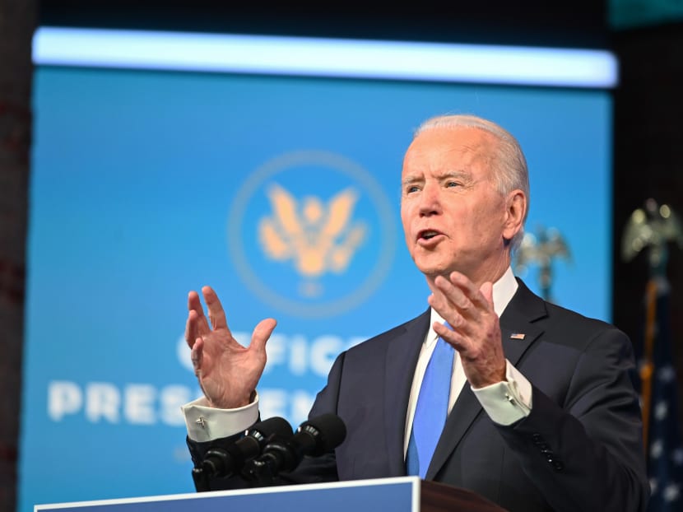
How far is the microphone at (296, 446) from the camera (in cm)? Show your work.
Edge pixels: (245, 475), (344, 423)
Real size across the line of sight ≈ 14.5 cm
Size in the image = √((344 − 245)² + (475 − 423)²) = 112 px
Focal length ≈ 4650 px
Depth = focal length × real size / size in the image = 4650 × 14.5 / 112 = 602.0 cm
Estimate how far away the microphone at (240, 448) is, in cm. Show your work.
Edge pixels: (201, 473), (289, 423)
Real size across the line of sight ≈ 13.1 cm
Size in the image = √((289 − 201)² + (473 − 423)²) = 101 px
Depth = focal length × real size / size in the image = 4650 × 13.1 / 101 = 603.1 cm
